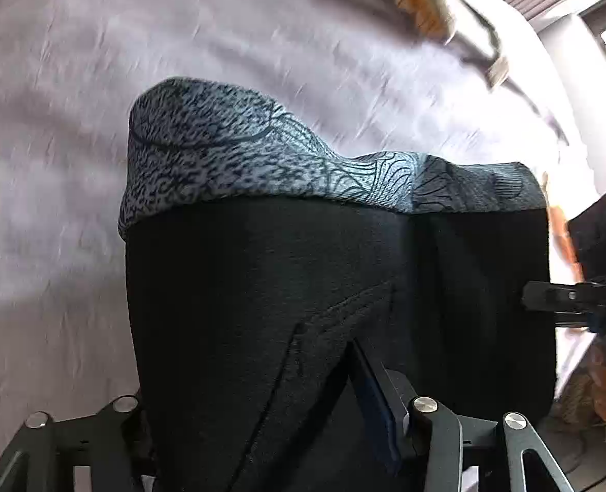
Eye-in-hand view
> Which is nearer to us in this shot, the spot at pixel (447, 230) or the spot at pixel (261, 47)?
the spot at pixel (447, 230)
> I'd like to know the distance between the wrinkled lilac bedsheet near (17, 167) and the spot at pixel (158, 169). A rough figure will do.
0.15 meters
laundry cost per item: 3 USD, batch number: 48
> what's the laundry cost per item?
3 USD
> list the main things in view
black garment with patterned band, lilac sheet, gripper fingers
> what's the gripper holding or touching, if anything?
black garment
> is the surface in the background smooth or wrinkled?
wrinkled
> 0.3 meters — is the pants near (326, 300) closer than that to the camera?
yes
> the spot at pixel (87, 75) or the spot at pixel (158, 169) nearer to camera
the spot at pixel (158, 169)
